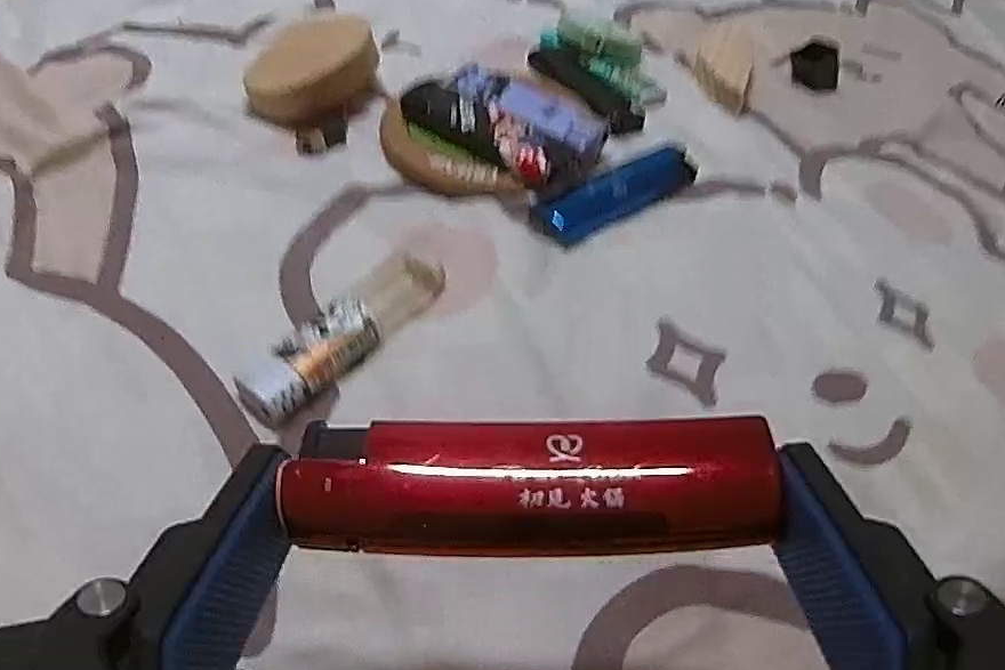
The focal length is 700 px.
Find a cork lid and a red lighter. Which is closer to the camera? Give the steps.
Cork lid: at (312, 70), depth: about 29.6 cm
Red lighter: at (532, 489), depth: about 10.2 cm
Compare the depths: 10.2 < 29.6
Answer: red lighter
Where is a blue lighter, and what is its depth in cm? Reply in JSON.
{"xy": [614, 195], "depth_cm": 27.1}
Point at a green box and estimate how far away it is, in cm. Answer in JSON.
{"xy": [601, 47], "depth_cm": 35.4}
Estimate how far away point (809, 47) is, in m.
0.381
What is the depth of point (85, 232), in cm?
24.3
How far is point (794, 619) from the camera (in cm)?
15.8
